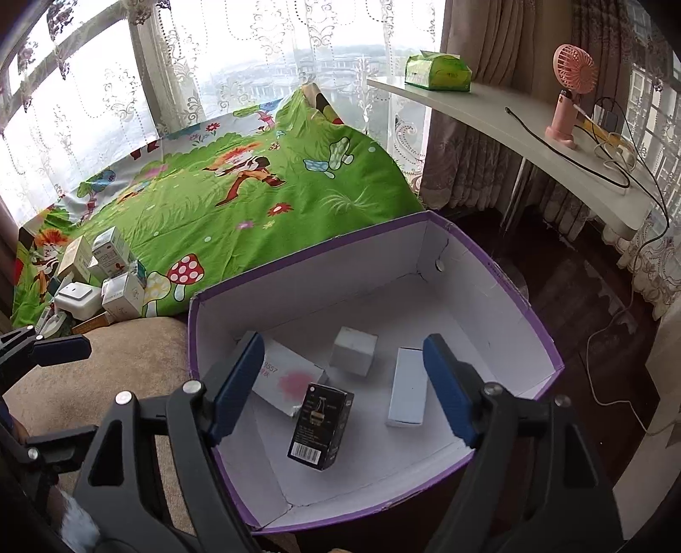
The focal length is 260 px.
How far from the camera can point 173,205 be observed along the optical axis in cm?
39.8

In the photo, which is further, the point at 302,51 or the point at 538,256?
the point at 538,256

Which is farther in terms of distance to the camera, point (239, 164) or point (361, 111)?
point (361, 111)

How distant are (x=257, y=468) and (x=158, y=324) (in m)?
0.18

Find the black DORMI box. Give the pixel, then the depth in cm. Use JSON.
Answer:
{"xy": [320, 426], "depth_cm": 20.1}

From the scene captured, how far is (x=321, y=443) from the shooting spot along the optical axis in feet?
0.62

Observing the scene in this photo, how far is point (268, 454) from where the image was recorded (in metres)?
0.23

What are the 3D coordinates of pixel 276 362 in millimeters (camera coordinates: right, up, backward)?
(-75, -110, -272)

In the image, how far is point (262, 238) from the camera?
30.3 centimetres

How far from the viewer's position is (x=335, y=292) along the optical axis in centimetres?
33.6

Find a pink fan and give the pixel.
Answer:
(570, 94)

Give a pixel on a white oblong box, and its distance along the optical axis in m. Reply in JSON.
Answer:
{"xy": [407, 386], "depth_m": 0.242}

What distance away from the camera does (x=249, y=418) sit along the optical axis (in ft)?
0.81

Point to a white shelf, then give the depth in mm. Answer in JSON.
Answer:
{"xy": [511, 123], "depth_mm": 323}

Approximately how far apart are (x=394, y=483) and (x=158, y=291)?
337 mm

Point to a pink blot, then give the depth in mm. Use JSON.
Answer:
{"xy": [298, 386], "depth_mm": 254}

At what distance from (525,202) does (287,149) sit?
0.66 metres

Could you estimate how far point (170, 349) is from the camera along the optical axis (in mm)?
202

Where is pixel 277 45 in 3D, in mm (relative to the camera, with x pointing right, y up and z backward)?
(-192, 626, -537)

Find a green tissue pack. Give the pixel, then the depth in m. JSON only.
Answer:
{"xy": [439, 72], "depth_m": 0.420}

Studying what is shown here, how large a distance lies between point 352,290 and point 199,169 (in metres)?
0.44

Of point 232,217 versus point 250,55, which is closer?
point 232,217

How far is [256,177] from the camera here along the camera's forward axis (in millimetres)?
421
